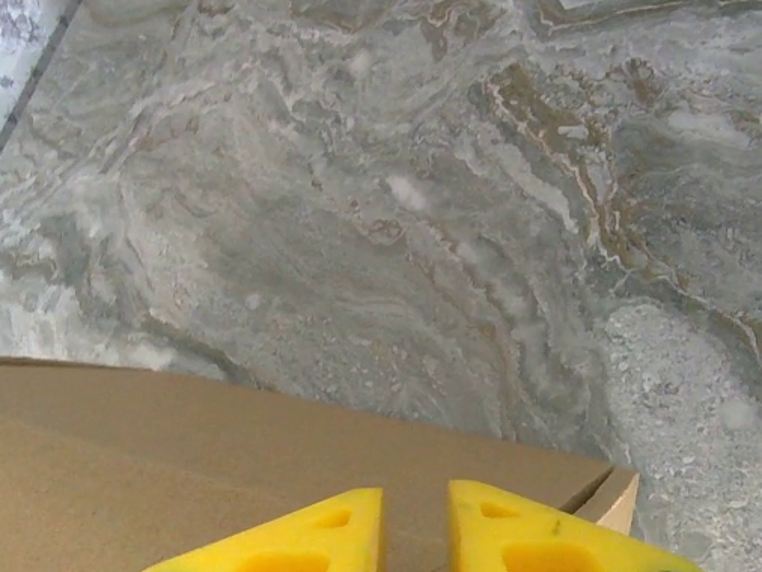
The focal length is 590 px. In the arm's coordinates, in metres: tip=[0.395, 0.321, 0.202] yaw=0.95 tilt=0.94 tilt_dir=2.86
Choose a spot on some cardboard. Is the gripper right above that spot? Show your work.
Cardboard: at (74, 474)
Going straight down, the gripper lands at: (594, 536)
Offset right in the picture ≈ -0.095 m
Offset up in the picture ≈ 0.013 m
Picture right, in the arm's axes = (cos(yaw), sin(yaw)) = (cos(0.95), sin(0.95)) = (0.582, 0.813)
Picture up, in the arm's axes = (-sin(yaw), cos(yaw)) = (-0.813, 0.582)
Move = offset right · picture right + offset up · picture up = -0.095 · (0.582, 0.813) + 0.013 · (-0.813, 0.582) = (-0.066, -0.070) m
Target = tip + move = (0.395, 0.321) + (-0.066, -0.070) = (0.329, 0.251) m
Length of the move = √((-0.066)² + (-0.070)²) = 0.096 m
Lined up (within 0.02 m)? 0.096 ≥ 0.02, so no
